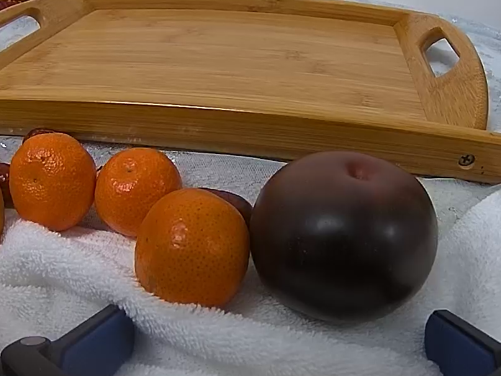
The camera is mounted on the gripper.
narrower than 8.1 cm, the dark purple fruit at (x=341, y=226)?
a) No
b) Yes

b)

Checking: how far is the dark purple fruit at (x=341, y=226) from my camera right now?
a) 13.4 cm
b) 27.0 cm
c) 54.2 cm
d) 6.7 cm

a)

